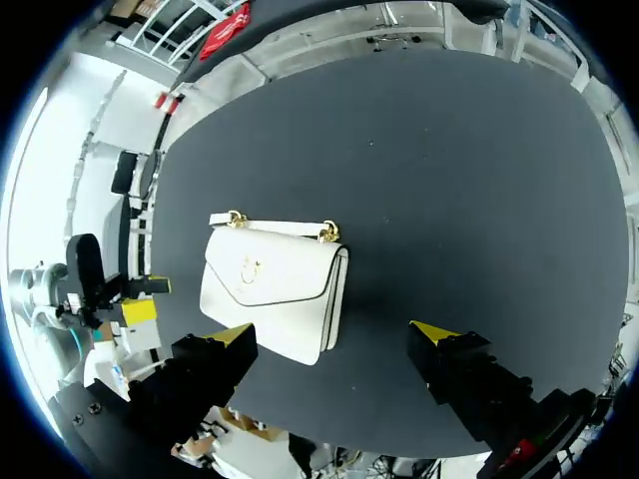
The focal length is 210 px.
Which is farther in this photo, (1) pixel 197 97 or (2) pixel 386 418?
(1) pixel 197 97

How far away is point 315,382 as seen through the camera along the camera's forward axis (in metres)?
0.259

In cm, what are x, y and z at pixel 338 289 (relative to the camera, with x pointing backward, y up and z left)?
(-24.3, -4.9, -0.9)

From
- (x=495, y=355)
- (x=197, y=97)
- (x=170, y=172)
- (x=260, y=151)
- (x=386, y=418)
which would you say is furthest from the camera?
(x=197, y=97)

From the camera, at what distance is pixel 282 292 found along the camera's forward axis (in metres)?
0.214

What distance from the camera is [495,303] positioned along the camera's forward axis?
0.183 metres

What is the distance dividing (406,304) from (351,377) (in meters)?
0.123

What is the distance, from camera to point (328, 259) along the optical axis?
20.0cm

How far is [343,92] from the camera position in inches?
10.53

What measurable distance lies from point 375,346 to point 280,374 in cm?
16.3

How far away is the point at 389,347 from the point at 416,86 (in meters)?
0.364

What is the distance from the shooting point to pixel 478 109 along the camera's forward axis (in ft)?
0.634

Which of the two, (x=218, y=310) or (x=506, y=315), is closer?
(x=506, y=315)

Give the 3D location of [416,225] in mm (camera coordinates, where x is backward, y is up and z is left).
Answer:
(-225, 26, -97)

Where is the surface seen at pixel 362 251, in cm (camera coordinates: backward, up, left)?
(-24.6, -0.5, -3.7)

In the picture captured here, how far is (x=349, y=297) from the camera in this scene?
9.75 inches

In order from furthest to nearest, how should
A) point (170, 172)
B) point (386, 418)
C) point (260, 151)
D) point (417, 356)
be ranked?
point (170, 172)
point (260, 151)
point (386, 418)
point (417, 356)

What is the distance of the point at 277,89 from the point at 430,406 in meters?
0.587

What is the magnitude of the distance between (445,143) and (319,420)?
1.447 feet

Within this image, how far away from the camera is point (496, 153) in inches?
7.37

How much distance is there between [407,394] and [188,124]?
301.9 cm

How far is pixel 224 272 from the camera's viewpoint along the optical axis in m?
0.248

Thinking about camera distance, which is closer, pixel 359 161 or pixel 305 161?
pixel 359 161
